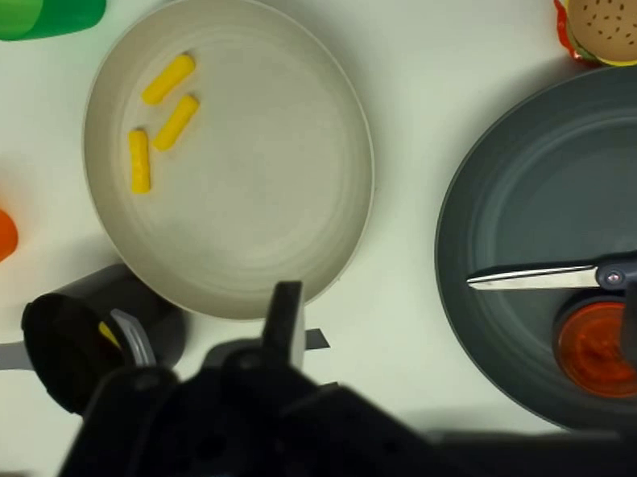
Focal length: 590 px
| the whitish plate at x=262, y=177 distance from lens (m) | 0.474 |
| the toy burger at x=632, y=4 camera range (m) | 0.306 |
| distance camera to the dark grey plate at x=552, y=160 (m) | 0.387 |
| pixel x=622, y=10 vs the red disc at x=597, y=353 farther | red disc at x=597, y=353 |
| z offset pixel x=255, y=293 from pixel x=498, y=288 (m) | 0.080 |
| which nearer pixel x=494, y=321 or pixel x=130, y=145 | pixel x=494, y=321 |
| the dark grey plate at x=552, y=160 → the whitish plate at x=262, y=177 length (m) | 0.219 |
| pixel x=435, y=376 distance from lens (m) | 0.469 |
